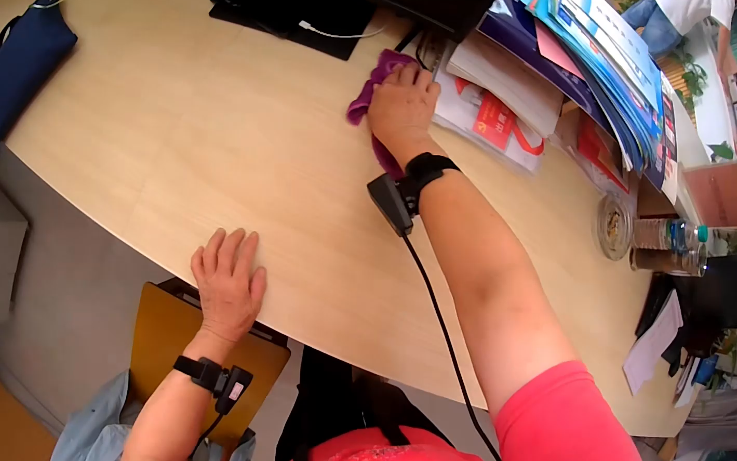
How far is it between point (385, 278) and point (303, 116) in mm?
249

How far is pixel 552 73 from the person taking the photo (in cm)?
32.9

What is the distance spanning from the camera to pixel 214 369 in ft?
1.07

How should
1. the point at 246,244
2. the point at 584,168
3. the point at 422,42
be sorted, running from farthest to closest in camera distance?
the point at 584,168
the point at 422,42
the point at 246,244

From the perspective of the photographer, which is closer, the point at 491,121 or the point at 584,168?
the point at 491,121

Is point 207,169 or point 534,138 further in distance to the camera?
point 534,138

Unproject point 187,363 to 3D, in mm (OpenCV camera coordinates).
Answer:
(-209, 159, 309)

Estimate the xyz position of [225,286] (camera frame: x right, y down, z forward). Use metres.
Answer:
(-0.171, 0.069, 0.353)

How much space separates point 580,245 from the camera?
19.98 inches

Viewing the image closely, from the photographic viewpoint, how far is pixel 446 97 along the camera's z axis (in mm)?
442

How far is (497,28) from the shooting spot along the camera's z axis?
1.008ft

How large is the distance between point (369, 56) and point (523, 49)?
22.8 centimetres

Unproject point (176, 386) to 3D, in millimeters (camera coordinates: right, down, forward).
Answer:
(-210, 177, 278)

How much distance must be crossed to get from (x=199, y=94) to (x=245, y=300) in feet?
0.97

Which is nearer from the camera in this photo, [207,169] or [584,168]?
[207,169]

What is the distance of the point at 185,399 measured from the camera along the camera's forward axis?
0.908 ft

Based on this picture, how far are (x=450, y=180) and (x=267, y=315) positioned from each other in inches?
11.47

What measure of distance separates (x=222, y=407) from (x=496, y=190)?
0.50m

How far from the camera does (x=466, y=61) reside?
1.297 feet

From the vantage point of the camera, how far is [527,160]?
1.538 ft

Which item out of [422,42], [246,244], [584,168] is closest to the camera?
[246,244]

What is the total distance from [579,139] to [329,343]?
570 millimetres

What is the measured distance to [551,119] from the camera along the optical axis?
0.42m
